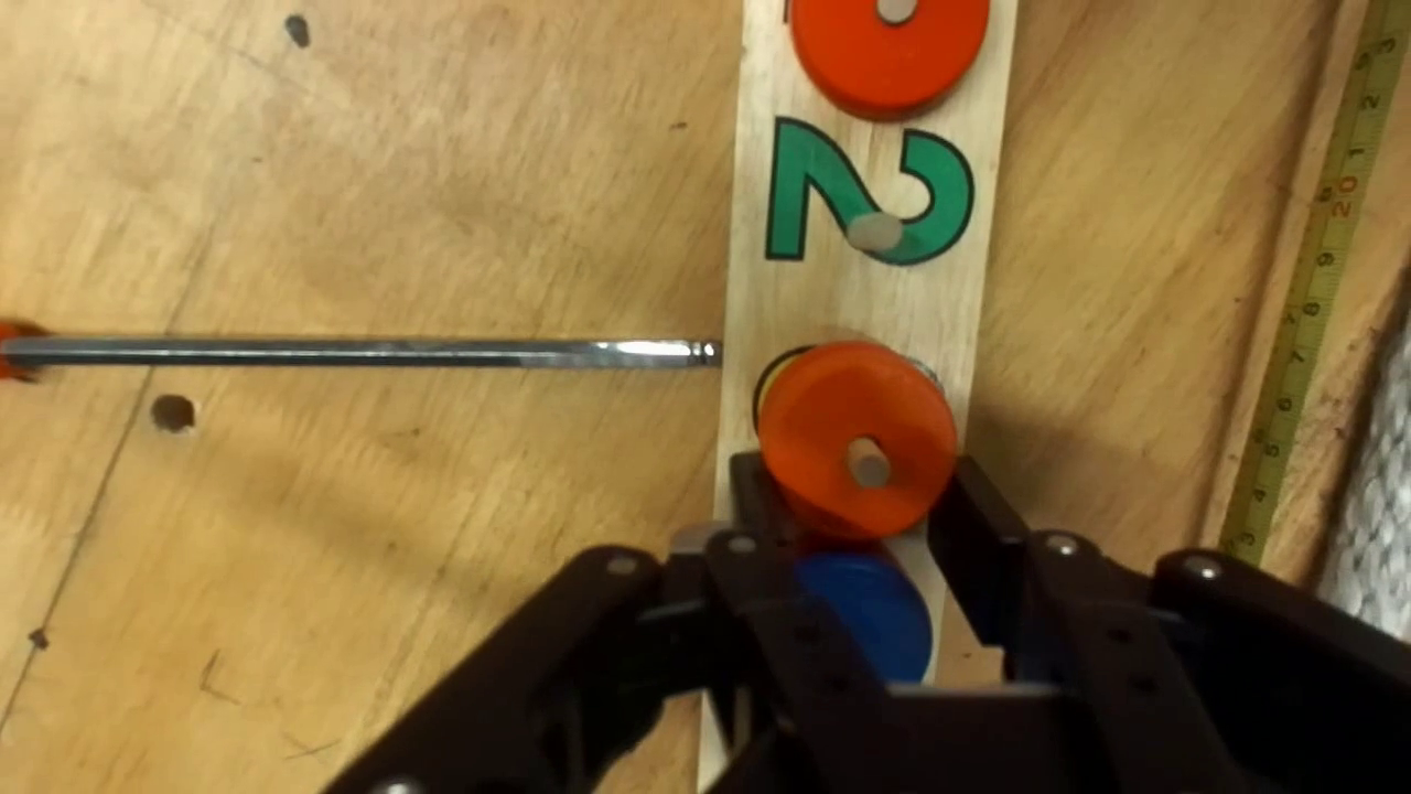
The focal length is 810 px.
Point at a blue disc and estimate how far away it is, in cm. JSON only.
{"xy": [878, 617], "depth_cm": 15.3}
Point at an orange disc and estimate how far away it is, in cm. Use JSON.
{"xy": [821, 407], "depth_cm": 15.1}
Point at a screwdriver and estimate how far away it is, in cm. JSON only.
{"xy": [385, 352], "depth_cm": 17.6}
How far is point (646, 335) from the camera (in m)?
0.181
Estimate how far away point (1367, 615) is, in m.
0.178
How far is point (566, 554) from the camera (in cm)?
19.2
